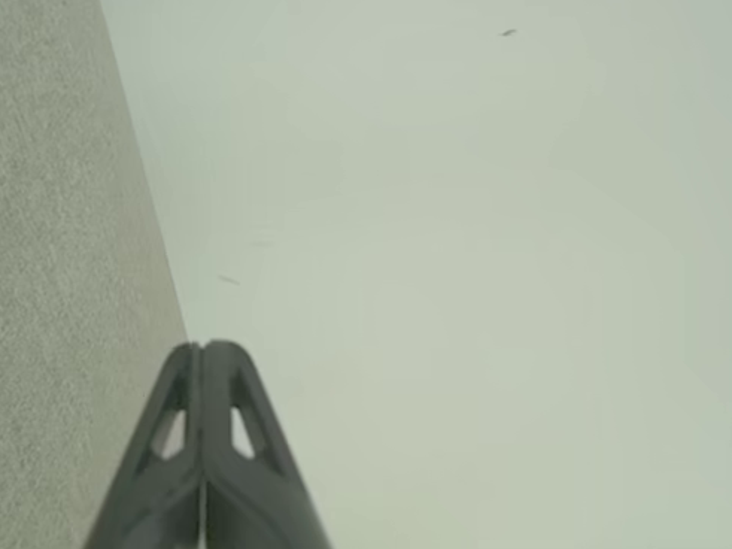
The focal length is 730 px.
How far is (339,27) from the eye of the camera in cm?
49.4

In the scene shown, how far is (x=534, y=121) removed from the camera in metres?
0.524

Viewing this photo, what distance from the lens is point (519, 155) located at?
1.743ft

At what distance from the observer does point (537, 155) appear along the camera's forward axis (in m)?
0.533

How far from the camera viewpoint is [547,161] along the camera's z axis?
53.4 centimetres

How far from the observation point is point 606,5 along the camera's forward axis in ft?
1.657

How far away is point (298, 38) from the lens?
0.493m
